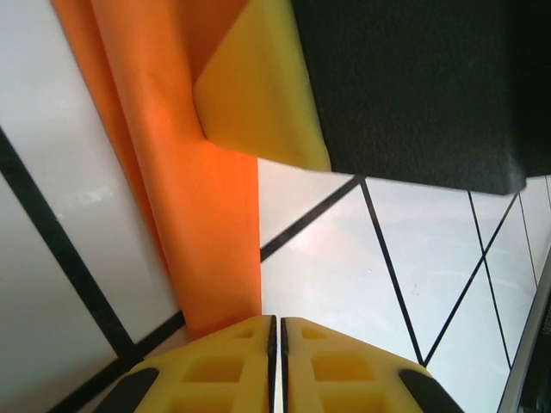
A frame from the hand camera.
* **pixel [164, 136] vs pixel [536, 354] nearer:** Pixel [164, 136].
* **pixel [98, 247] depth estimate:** 7 centimeters.
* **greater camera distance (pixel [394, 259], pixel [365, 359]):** Pixel [394, 259].
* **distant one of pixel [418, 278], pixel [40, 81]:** Pixel [418, 278].
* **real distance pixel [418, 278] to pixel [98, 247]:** 14 centimeters.
